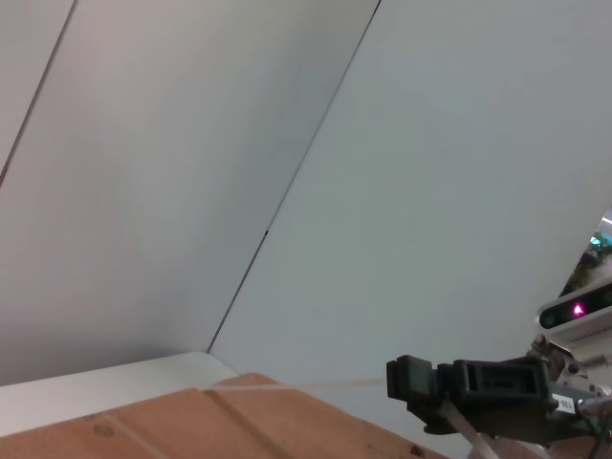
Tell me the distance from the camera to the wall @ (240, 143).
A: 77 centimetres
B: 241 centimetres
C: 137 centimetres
A: 77 centimetres
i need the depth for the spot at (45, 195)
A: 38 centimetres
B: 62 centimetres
B: 62 centimetres
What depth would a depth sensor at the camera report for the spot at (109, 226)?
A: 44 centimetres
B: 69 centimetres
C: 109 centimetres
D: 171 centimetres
B: 69 centimetres
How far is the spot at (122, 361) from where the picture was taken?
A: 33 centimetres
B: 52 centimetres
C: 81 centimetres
C: 81 centimetres
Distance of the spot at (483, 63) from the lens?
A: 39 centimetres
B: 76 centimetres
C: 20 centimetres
B: 76 centimetres
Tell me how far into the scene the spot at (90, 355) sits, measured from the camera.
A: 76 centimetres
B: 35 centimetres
A: 76 centimetres
